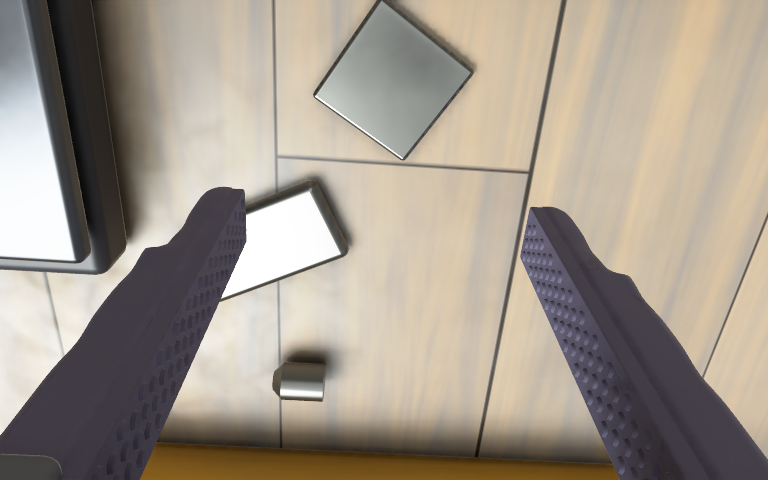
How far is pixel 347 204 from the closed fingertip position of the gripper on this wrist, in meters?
0.16

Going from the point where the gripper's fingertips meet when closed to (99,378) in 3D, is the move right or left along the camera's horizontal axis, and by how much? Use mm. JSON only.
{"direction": "left", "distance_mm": 45}

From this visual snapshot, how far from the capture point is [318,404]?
395 mm

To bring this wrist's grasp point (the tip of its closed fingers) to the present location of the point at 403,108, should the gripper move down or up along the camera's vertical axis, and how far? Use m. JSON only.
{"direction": "up", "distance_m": 0.063}

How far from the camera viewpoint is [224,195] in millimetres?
156

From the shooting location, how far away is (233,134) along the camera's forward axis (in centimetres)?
31.0

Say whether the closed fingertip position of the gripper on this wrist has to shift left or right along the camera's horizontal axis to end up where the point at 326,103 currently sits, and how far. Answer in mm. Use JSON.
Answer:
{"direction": "left", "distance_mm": 30}

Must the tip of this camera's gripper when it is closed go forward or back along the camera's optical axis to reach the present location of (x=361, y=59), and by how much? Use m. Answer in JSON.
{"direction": "forward", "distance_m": 0.119}

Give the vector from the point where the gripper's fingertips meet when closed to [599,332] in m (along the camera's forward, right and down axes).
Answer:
(-0.055, 0.041, 0.023)

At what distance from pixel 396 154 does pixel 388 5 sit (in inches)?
2.92

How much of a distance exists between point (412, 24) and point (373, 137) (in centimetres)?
5.9

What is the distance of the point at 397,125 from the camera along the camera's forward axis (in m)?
0.30

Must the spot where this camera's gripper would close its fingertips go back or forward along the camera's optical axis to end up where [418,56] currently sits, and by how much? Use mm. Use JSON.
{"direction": "forward", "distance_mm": 119}

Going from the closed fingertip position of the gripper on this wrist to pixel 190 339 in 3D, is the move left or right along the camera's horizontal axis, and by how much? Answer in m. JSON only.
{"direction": "left", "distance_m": 0.040}

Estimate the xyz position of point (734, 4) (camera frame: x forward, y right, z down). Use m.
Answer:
(0.281, 0.170, -0.114)

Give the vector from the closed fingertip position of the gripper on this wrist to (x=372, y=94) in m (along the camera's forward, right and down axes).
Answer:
(0.127, -0.007, -0.069)

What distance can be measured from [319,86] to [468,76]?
0.248 feet

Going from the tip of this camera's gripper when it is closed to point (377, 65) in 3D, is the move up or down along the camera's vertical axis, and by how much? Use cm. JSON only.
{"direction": "up", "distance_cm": 8.2}

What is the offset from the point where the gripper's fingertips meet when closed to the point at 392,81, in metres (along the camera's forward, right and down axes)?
(0.124, 0.004, -0.075)

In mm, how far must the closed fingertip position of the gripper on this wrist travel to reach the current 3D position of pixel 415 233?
169
